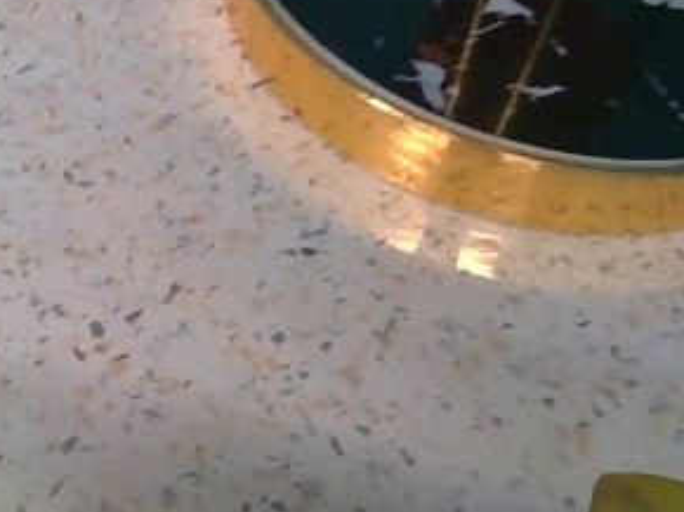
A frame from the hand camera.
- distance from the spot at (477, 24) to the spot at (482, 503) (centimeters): 9.8
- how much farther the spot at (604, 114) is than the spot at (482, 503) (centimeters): 2.7
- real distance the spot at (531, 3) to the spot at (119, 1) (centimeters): 9.6
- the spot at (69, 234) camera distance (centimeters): 17.7
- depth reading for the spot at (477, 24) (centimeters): 19.6
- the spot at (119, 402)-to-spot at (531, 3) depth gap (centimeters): 4.3
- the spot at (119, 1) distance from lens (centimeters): 21.5
